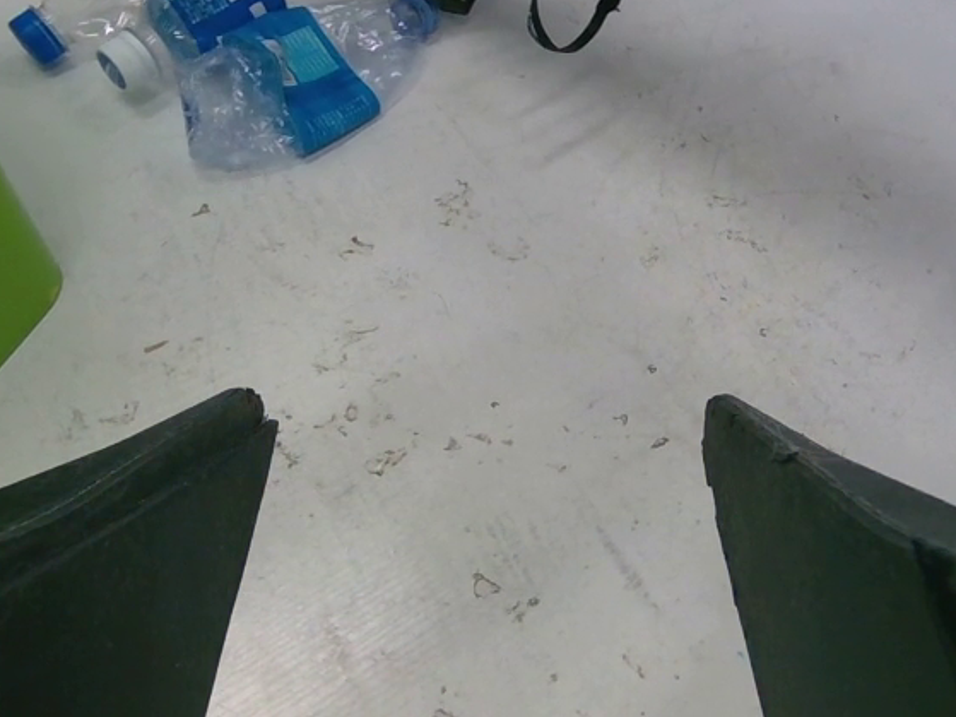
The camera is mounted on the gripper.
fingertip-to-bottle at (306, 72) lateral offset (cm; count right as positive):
-12.7
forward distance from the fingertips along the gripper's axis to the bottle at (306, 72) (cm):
33.8
